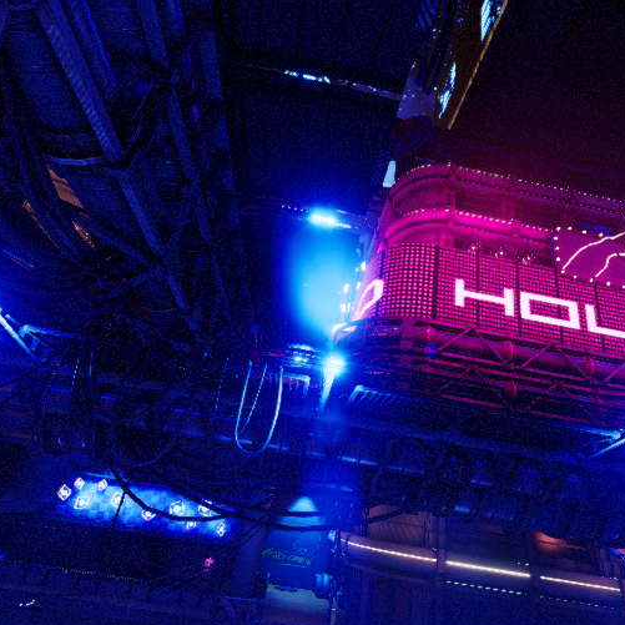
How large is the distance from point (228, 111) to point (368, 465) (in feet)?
34.2

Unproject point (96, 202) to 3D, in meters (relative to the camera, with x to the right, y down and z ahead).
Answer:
(-3.83, -1.93, 7.47)

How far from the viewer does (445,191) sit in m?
32.2

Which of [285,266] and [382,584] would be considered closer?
[285,266]

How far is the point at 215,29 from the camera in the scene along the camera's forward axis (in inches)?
350

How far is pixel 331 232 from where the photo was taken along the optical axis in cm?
1474

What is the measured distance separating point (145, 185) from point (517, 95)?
6603 centimetres

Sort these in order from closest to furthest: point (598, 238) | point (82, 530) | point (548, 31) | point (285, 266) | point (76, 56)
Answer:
point (76, 56)
point (285, 266)
point (82, 530)
point (598, 238)
point (548, 31)

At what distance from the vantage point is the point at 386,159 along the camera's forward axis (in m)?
11.4

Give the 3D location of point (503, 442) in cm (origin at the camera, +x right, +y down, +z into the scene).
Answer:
(539, 366, 1077)

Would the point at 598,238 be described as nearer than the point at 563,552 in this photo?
No

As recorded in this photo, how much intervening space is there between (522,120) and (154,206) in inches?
2683

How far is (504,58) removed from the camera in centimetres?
5634

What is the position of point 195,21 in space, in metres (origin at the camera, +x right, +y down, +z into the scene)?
(-2.29, -5.72, 8.43)

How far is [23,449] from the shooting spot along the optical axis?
2266 centimetres

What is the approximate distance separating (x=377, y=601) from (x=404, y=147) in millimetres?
34431

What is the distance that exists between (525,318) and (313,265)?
659 inches

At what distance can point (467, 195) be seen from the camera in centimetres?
3273

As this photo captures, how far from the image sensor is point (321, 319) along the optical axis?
69.2ft

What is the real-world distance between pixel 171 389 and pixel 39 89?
284 inches

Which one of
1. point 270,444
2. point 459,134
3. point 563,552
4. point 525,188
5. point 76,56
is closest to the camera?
point 76,56

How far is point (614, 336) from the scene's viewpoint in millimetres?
25582

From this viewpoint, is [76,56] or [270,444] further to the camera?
[270,444]
